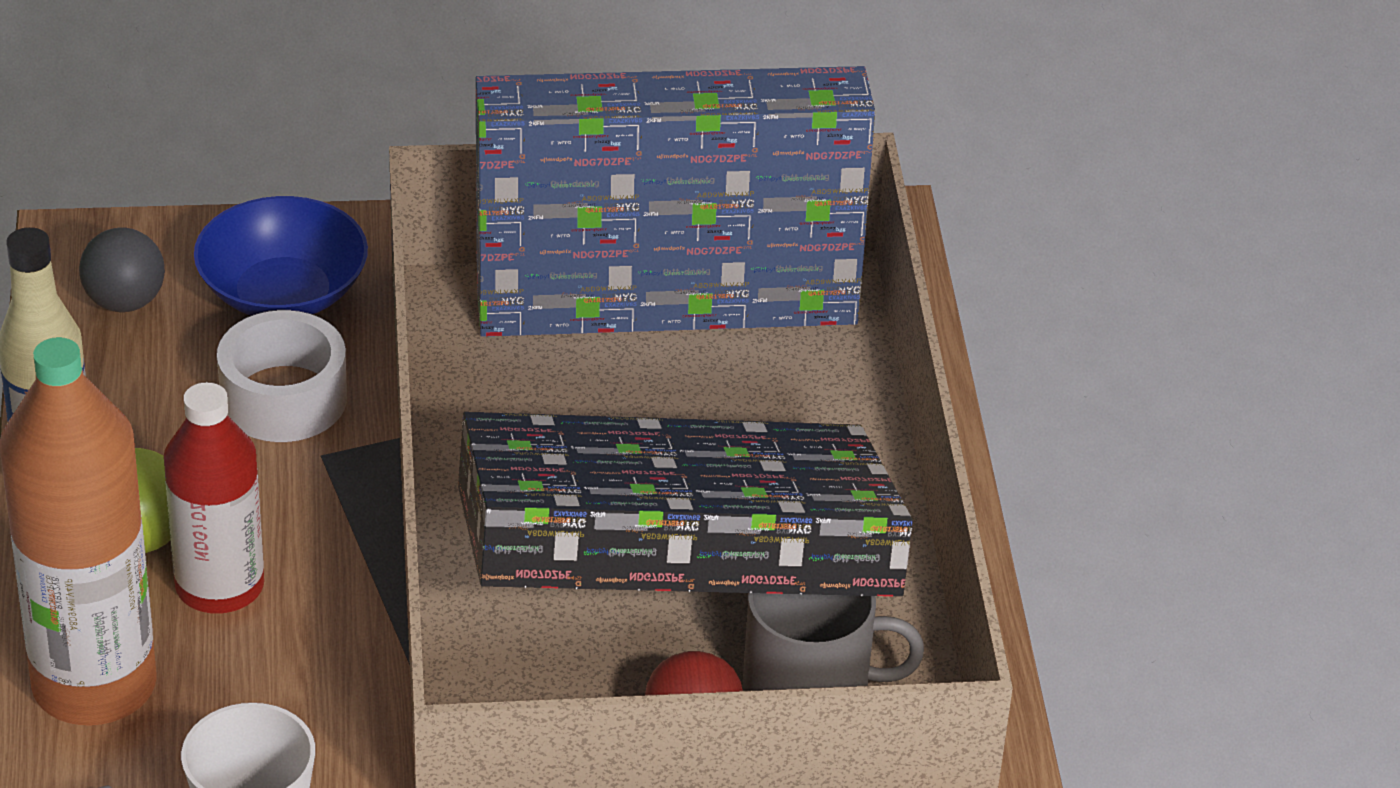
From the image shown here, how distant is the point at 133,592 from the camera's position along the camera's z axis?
2393mm

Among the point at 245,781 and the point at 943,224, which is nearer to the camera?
the point at 245,781

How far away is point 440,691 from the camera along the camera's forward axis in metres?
2.483

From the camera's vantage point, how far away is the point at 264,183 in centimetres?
401.2

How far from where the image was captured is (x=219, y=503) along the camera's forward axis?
8.076 feet

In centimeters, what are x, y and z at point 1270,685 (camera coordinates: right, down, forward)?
(56.9, 29.1, 349.3)

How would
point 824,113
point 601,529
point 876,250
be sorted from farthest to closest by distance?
point 876,250, point 824,113, point 601,529

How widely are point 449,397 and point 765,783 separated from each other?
1.568ft

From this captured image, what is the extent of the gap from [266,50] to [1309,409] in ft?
4.323

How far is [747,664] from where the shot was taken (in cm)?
246.7

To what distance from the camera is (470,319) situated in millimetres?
2778

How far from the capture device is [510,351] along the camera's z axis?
2.752m

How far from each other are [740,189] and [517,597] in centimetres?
37.2

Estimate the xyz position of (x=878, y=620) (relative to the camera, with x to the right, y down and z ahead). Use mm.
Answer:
(125, 158, 2443)

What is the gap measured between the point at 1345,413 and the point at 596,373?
4.314ft

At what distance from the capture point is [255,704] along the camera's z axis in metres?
2.350

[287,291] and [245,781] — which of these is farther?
[287,291]
